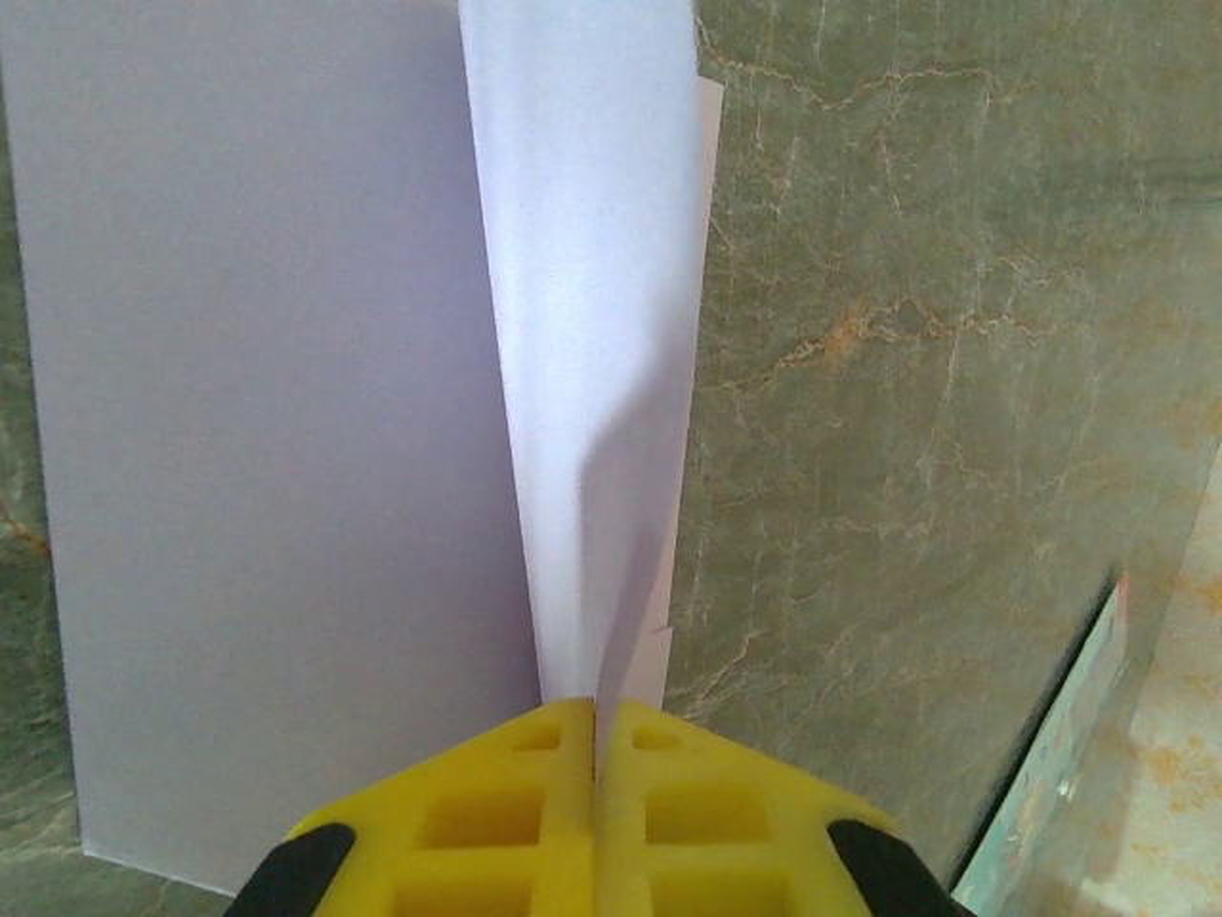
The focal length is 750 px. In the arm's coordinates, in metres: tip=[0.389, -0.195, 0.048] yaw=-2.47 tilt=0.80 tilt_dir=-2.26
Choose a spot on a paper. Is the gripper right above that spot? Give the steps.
Paper: pixel (596, 172)
Going straight down, the gripper lands at: (461, 642)
Gap right in the picture ≈ 0.024 m
Gap up in the picture ≈ 0.068 m
Picture right, in the arm's axes = (cos(yaw), sin(yaw)) = (cos(-2.47), sin(-2.47)) = (-0.783, -0.622)
Picture up, in the arm's axes = (-sin(yaw), cos(yaw)) = (0.622, -0.783)
Move = gap right × picture right + gap up × picture up = 0.024 × (-0.783, -0.622) + 0.068 × (0.622, -0.783) = (0.024, -0.068) m
Target = tip + move = (0.389, -0.195) + (0.024, -0.068) = (0.413, -0.263) m
Length of the move = √(0.024² + (-0.068)²) = 0.072 m
Lined up (within 0.02 m)? 0.072 ≥ 0.02, so no
